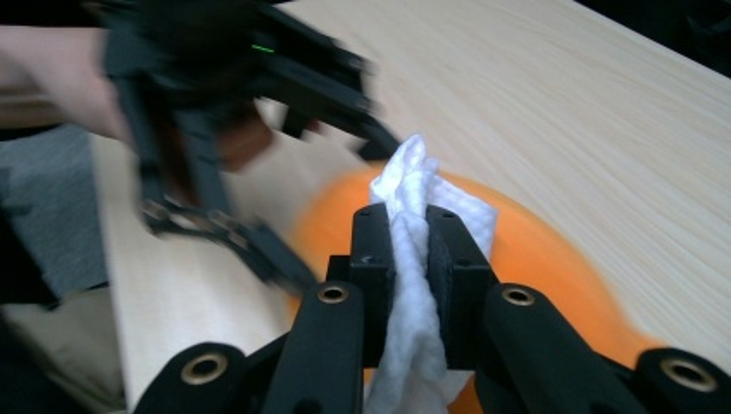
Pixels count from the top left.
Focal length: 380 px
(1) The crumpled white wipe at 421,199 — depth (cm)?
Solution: 10.6 cm.
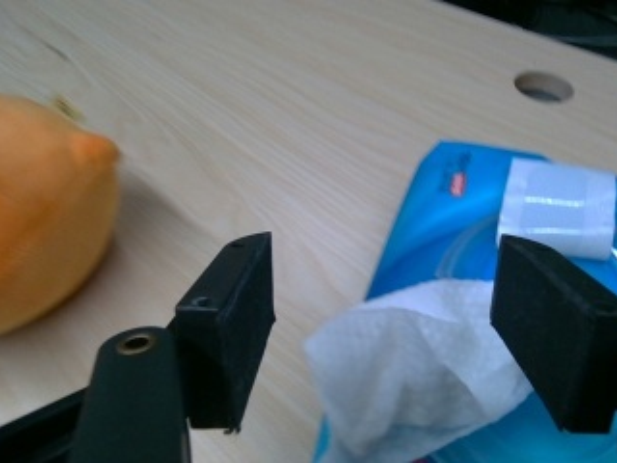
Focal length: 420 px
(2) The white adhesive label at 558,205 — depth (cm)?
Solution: 14.8 cm.
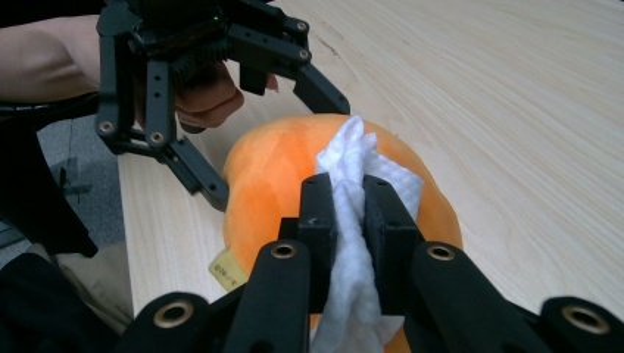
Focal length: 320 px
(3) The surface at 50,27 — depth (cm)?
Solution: 21.9 cm.
